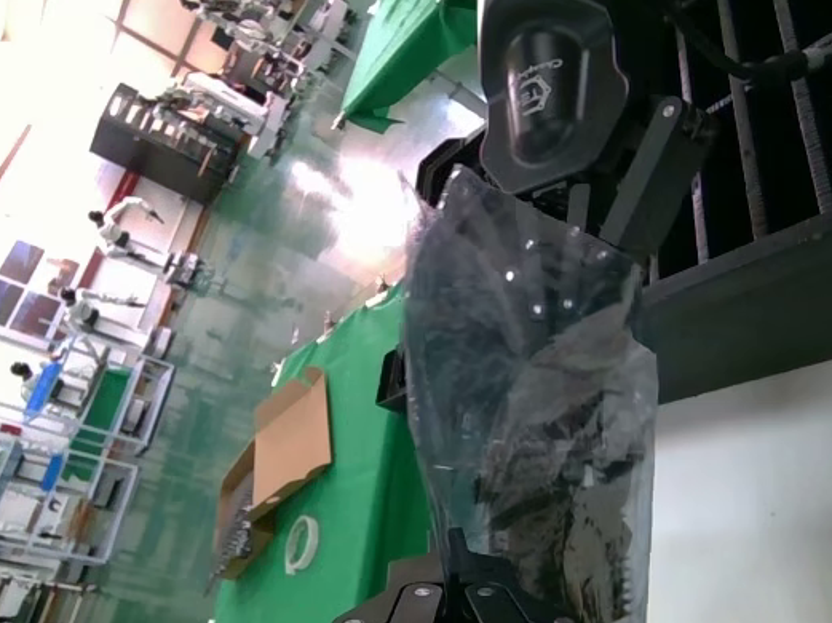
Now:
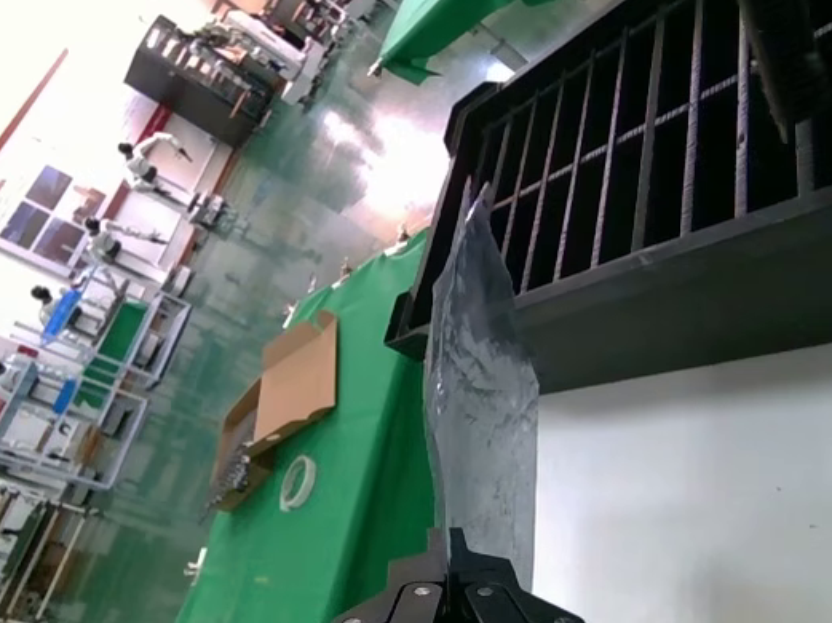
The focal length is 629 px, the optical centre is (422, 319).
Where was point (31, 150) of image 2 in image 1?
[0, 227]
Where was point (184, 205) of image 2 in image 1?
[159, 266]
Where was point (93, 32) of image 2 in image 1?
[55, 105]
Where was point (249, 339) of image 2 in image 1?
[237, 394]
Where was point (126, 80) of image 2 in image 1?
[92, 149]
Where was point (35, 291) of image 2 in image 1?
[15, 367]
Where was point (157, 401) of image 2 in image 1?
[147, 467]
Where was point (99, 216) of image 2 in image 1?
[74, 286]
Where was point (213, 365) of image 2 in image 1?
[202, 424]
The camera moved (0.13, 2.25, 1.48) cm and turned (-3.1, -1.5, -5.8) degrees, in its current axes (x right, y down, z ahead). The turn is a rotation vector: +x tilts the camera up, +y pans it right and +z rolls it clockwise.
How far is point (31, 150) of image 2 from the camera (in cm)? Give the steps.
Match in image 1: (0, 227)
Lens distortion: small
Corrected for the turn = (0, 227) rotated by (3.1, 1.5, 5.8) degrees = (32, 153)
Shift in y = 153 - 150 = 3 px, too small to triangulate
Estimated depth ≈ 679.6 cm
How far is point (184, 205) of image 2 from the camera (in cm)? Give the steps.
Match in image 1: (159, 266)
Lens distortion: small
Corrected for the turn = (159, 266) rotated by (3.1, 1.5, 5.8) degrees = (185, 207)
Shift in y = 207 - 205 = 2 px, too small to triangulate
Estimated depth ≈ 718.7 cm
